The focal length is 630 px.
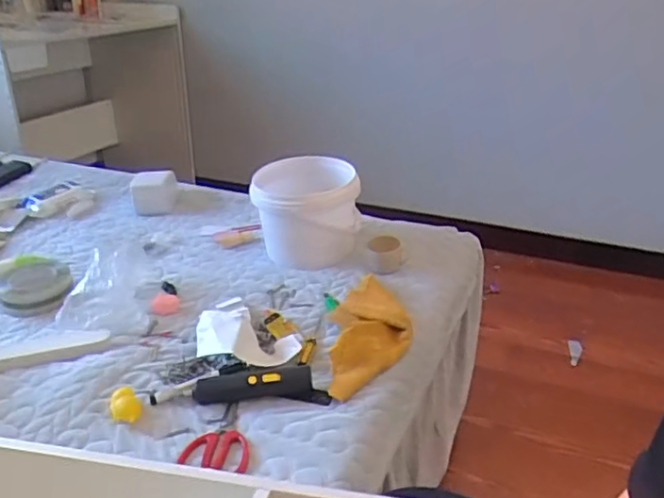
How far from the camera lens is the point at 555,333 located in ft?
5.751

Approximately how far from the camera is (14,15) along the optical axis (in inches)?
81.55

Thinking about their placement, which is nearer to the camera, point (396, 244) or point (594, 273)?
point (396, 244)

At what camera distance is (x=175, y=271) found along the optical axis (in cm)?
116.4

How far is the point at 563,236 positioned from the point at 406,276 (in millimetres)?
1166

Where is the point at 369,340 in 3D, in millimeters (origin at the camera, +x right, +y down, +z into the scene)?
(54, 131, 902)

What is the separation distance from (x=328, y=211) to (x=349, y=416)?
42.5cm

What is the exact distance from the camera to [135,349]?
95.4 centimetres

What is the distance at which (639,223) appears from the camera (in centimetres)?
200.3

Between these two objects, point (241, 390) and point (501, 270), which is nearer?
point (241, 390)

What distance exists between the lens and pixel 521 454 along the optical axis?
4.400ft

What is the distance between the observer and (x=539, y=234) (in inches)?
82.42

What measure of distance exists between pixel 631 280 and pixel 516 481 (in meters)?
0.935

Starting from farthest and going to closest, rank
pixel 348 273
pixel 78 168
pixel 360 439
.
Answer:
pixel 78 168 → pixel 348 273 → pixel 360 439

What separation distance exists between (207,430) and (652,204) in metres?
1.695

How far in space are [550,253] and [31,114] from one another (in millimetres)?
2039

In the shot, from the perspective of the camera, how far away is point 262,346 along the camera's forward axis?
0.952 metres

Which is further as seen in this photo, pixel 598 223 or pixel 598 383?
pixel 598 223

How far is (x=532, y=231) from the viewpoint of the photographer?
2104mm

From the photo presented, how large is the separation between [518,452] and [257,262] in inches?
27.62

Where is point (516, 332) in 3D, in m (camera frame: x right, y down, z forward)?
(0.516, 0.234, 1.752)

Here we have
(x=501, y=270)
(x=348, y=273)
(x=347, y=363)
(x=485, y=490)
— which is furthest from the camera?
(x=501, y=270)

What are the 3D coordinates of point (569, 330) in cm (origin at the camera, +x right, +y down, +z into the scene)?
(66.7, 22.9, 175.8)
